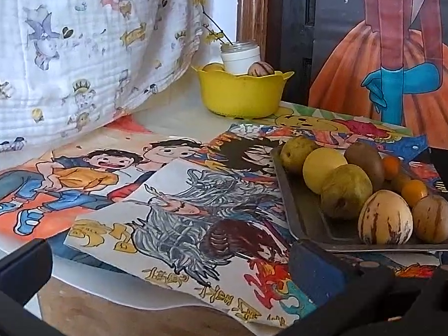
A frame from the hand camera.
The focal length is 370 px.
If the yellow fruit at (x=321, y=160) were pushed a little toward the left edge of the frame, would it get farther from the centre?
No.
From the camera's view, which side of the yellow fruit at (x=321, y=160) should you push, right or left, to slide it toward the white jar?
Right.
